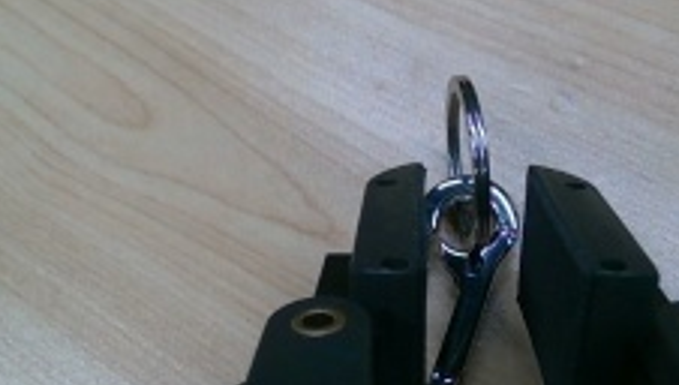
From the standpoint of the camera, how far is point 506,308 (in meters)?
0.10

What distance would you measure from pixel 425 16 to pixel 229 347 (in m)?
0.08

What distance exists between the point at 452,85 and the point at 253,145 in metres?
0.04

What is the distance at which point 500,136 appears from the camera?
12.7 cm

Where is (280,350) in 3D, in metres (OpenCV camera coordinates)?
(-0.006, 0.016, 0.067)

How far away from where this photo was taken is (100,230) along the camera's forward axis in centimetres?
13.5

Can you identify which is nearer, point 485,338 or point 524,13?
point 485,338

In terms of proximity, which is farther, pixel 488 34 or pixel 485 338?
pixel 488 34

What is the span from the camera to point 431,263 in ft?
0.33

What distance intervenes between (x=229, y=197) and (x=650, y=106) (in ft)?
0.28

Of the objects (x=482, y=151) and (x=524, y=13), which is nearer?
(x=482, y=151)

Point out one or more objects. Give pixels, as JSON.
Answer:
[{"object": "metal key-ring clasp", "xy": [467, 245]}]

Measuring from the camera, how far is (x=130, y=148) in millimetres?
142

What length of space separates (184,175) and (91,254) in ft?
0.07

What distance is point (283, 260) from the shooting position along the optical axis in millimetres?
125

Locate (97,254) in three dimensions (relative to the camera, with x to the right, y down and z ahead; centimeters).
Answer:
(-4.6, 1.2, 13.3)

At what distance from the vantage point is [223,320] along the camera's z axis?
123 millimetres

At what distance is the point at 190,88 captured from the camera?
14.5 cm
